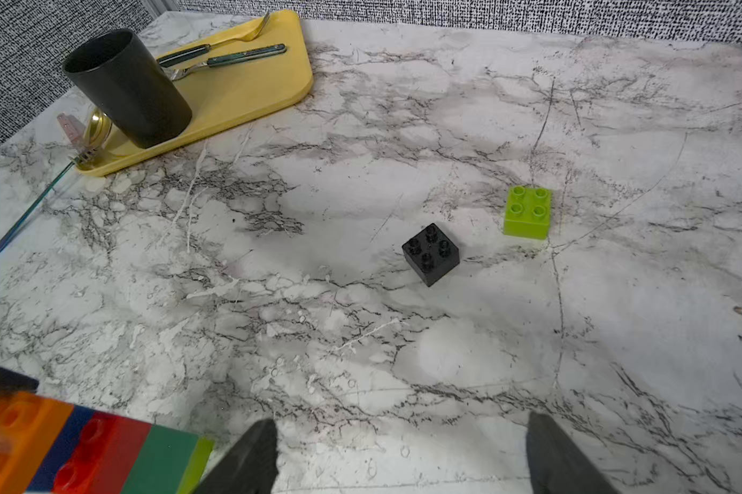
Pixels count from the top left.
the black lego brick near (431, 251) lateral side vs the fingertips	Right
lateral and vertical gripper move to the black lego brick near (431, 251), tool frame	Right: 2 centimeters, then down: 4 centimeters
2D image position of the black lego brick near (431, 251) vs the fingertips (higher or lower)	Higher
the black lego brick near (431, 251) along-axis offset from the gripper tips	18 centimeters
